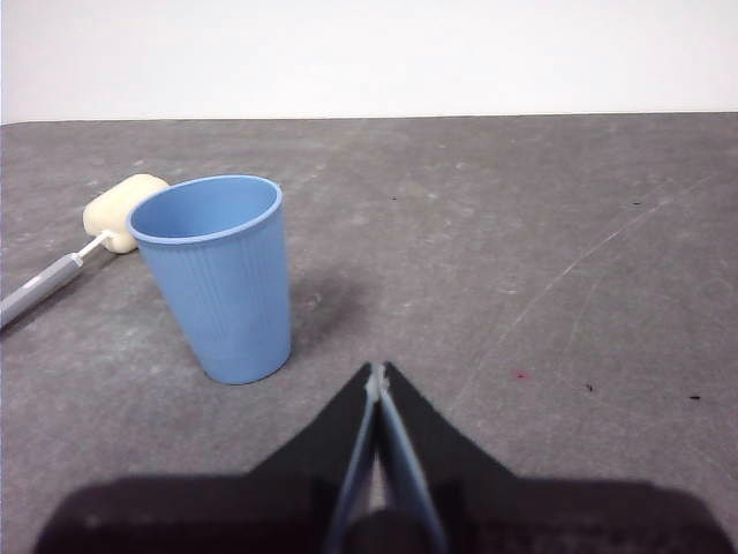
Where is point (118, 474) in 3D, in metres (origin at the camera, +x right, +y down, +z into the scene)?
(-0.132, 0.101, 0.265)

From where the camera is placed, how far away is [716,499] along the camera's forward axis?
0.747 ft

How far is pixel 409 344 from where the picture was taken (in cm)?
33.2

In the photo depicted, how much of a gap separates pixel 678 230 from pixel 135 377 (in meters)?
0.42

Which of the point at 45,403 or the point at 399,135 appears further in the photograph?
the point at 399,135

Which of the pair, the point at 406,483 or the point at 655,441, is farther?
the point at 655,441

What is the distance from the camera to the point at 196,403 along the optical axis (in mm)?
303

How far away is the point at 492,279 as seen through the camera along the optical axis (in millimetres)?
385

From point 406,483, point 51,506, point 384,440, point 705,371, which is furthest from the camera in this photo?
point 705,371

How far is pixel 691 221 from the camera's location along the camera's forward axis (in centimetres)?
43.0

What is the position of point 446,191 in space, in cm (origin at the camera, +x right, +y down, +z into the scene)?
(6.9, -8.5, 52.5)

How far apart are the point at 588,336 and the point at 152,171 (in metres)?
0.55

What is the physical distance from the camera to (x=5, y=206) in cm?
59.0

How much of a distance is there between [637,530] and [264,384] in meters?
0.29

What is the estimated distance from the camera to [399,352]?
326mm

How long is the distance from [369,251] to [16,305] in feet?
0.87

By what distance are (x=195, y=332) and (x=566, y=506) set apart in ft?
0.91

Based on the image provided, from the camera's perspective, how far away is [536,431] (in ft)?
0.88

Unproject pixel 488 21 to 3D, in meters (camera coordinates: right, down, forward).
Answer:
(0.140, -0.324, 0.667)

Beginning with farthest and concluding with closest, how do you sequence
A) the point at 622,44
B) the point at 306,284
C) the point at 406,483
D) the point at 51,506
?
the point at 622,44
the point at 306,284
the point at 51,506
the point at 406,483

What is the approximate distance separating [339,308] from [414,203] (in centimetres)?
17.8

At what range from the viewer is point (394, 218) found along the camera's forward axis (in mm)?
486

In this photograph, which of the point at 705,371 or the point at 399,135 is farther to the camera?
the point at 399,135
